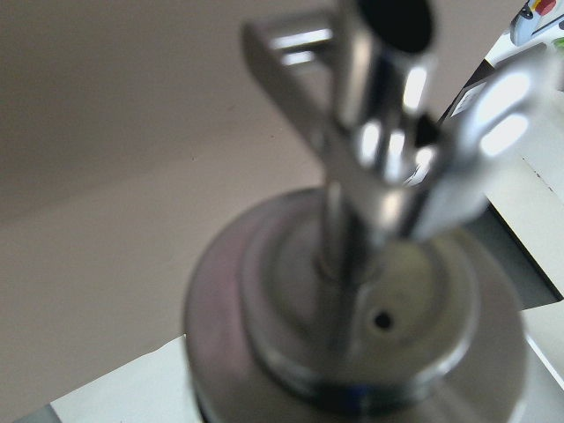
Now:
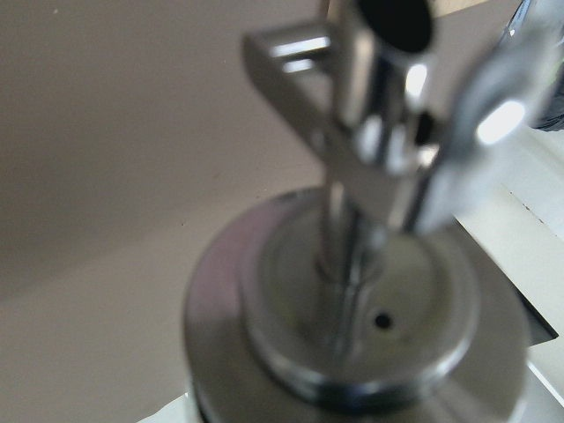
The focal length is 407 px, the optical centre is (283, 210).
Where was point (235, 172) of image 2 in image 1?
[251, 106]
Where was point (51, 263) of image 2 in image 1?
[57, 188]
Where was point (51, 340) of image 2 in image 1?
[56, 270]
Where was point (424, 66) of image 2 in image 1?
on the gripper
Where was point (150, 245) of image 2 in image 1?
[159, 178]
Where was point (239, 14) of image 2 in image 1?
out of view
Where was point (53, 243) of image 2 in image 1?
[59, 167]
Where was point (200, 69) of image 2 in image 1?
out of view
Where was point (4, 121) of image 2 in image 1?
[8, 19]
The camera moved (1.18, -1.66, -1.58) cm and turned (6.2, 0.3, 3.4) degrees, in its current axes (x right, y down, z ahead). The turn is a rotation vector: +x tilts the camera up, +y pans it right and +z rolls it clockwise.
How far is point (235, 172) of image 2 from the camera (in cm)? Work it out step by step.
Same point in image 1: (251, 106)
Lens distortion: small
With the camera's turn undone = (251, 106) rotated by (-6.2, -0.3, -3.4) degrees = (245, 154)
Shift in y = 154 - 172 = -18 px
Pixels from centre = 154 - 210 = -56 px
Depth = (focal length × move down - pixels from centre × move ahead) / shift = (407 × (-1.66) - (-56) × (-1.58)) / (-18) = (-675.62 - 88.48) / (-18) = -764.1 / (-18) = 42.5 cm
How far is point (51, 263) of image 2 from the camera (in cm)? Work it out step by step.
Same point in image 1: (57, 188)
Lens distortion: small
With the camera's turn undone = (57, 188) rotated by (-6.2, -0.3, -3.4) degrees = (54, 246)
Shift in y = 246 - 263 = -17 px
Pixels from centre = 246 - 210 = 36 px
Depth = (focal length × move down - pixels from centre × move ahead) / shift = (407 × (-1.66) - 36 × (-1.58)) / (-17) = (-675.62 - (-56.88)) / (-17) = -618.74 / (-17) = 36.4 cm
